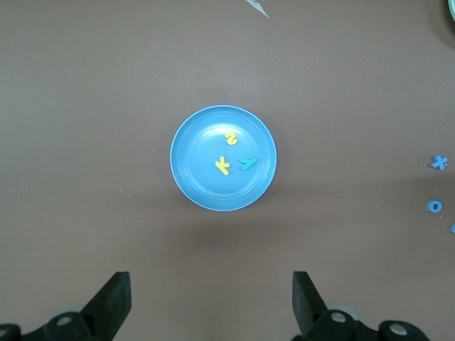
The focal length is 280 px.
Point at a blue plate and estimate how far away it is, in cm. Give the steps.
Pixel: (223, 150)
Opposite edges: (185, 120), (260, 195)
Apparent size = sqrt((260 - 185)^2 + (195 - 120)^2) = 106 px
Actual size ≈ 19.7 cm
Depth = focal length * actual size / apparent size = 280 * 19.7 / 106 = 52.0 cm
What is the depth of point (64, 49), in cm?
50.2
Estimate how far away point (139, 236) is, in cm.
55.6
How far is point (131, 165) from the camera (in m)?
0.535
